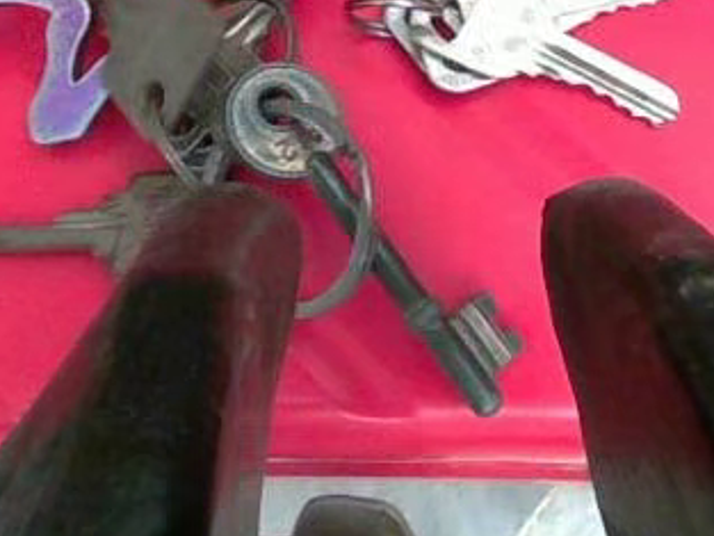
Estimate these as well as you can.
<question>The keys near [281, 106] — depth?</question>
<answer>14.8 centimeters.</answer>
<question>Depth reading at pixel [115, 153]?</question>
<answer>15.8 centimeters.</answer>
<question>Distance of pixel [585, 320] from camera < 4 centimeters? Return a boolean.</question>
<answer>False</answer>
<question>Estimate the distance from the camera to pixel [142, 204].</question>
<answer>15.2 centimeters.</answer>
